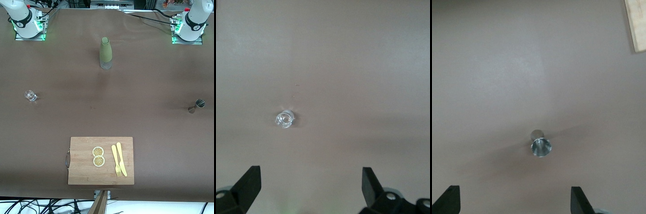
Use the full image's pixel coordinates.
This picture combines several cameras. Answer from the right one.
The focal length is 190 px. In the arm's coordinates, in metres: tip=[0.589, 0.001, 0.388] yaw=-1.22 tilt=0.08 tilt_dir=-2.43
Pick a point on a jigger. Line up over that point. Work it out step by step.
Jigger: pixel (540, 144)
Where the gripper would land: (521, 118)
Error right in the image ≈ 0.047 m
Error up in the image ≈ -0.050 m
Image right, in the arm's axes = (cos(yaw), sin(yaw)) = (cos(-1.22), sin(-1.22)) = (0.344, -0.939)
Image up, in the arm's axes = (-sin(yaw), cos(yaw)) = (0.939, 0.344)
Move = error right × image right + error up × image up = 0.047 × (0.344, -0.939) + (-0.050) × (0.939, 0.344) = (-0.031, -0.061) m
New position = tip + move = (0.589, 0.001) + (-0.031, -0.061) = (0.558, -0.060) m
Distance to move = √((-0.031)² + (-0.061)²) = 0.068 m
Already lined up (within 0.02 m)? 0.068 ≥ 0.02, so no
